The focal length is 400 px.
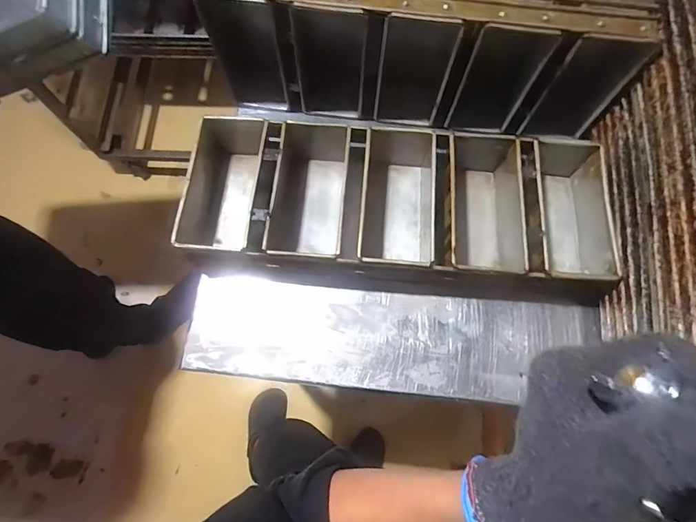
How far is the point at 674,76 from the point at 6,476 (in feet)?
6.775

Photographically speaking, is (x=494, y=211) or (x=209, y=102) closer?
(x=494, y=211)

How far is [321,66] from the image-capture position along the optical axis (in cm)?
59.9

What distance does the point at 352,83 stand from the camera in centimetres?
63.3

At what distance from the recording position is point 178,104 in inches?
70.01

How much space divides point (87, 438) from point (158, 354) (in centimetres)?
36.4

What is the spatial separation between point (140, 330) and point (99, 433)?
1.250 ft

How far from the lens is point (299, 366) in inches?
22.83

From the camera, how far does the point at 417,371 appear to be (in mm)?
575

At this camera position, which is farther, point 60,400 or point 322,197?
point 60,400

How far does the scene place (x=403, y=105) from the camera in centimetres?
74.7

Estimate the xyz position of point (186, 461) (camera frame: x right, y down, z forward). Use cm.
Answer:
(-54.4, 67.4, 136.0)

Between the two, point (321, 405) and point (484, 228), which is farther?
point (321, 405)

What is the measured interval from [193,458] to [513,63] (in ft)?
4.745

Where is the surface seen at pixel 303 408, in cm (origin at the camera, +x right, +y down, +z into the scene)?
(-14.8, 49.2, 134.3)

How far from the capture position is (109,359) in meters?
1.457

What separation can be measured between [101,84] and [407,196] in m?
1.255

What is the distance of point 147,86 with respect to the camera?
5.157 ft

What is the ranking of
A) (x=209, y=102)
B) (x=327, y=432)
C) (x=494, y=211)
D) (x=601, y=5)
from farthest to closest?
(x=209, y=102)
(x=327, y=432)
(x=494, y=211)
(x=601, y=5)

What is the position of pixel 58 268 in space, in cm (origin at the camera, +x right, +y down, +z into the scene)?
(-78.5, 2.0, 109.4)

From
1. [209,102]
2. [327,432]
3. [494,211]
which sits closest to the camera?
[494,211]

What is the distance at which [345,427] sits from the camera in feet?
4.449

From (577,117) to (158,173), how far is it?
1560 millimetres
